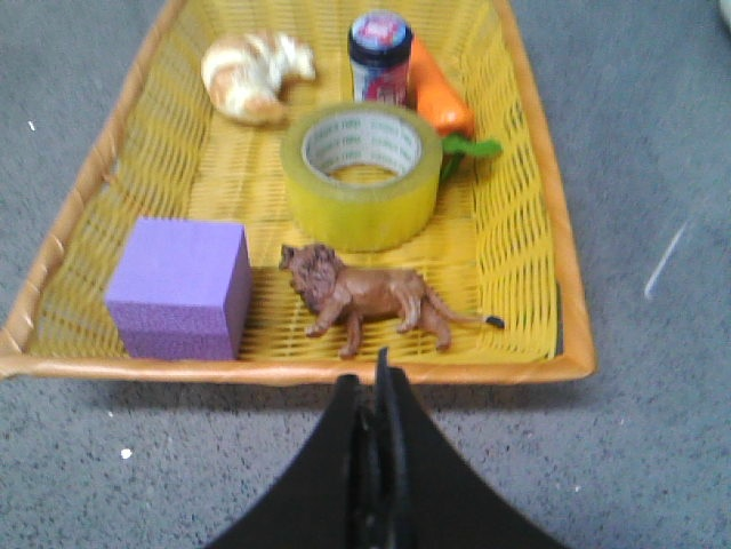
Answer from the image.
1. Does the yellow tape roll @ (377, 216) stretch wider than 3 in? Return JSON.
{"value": true}
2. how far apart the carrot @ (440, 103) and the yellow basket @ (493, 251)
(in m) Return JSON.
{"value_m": 0.136}
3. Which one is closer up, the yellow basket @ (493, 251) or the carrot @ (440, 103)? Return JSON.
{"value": "yellow basket"}
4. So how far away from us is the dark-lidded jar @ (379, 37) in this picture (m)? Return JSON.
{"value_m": 0.414}
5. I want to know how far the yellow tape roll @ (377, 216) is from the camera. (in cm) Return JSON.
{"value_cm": 35.6}
